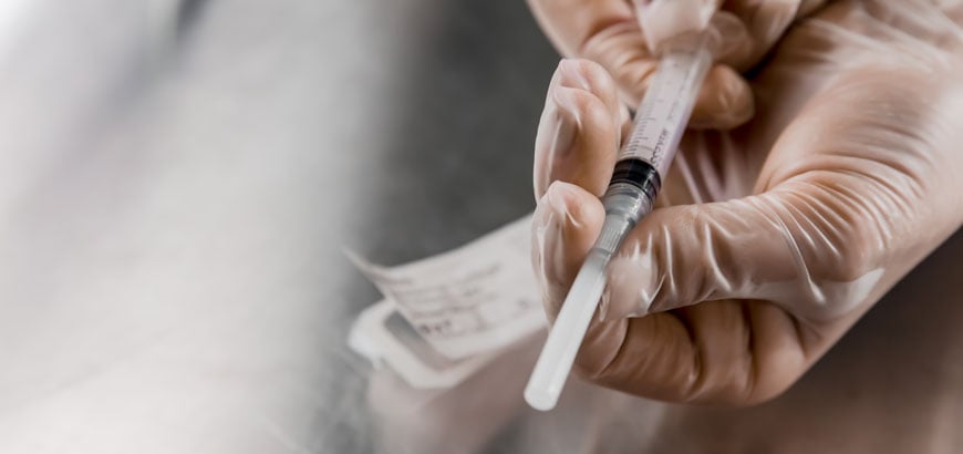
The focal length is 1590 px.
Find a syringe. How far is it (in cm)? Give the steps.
Position in the image: (624, 206)
Edges: (535, 405), (701, 37)
Size in pixels = √((701 - 535)² + (405 - 37)²) = 404 px
Physical size ≈ 10.6 cm
Distance from the camera = focal length × physical size / size in pixels = 1590 × 10.6 / 404 = 41.7 cm
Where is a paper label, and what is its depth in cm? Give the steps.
Position in the image: (468, 293)
Edges: (386, 298), (537, 287)
Size in pixels = √((537 - 386)² + (298 - 287)²) = 151 px
Physical size ≈ 4.9 cm
Distance from the camera = focal length × physical size / size in pixels = 1590 × 4.9 / 151 = 51.6 cm
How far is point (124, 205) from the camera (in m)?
0.529
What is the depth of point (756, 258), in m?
0.413
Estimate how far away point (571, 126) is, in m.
0.394
